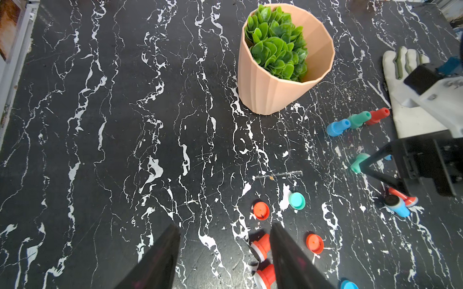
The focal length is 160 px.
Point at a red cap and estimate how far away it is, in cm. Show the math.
Location: (261, 210)
Endpoints: (256, 203), (266, 218)
Size in the image = sqrt((266 - 256)^2 + (218 - 203)^2) = 18 px
True size ≈ 2.8 cm
Distance = focal length * true size / size in the image = 160 * 2.8 / 18 = 24.9 cm
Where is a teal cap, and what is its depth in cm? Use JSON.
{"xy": [296, 198], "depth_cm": 28.0}
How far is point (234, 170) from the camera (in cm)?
28.5
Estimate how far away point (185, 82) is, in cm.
32.3
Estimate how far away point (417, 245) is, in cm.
28.6
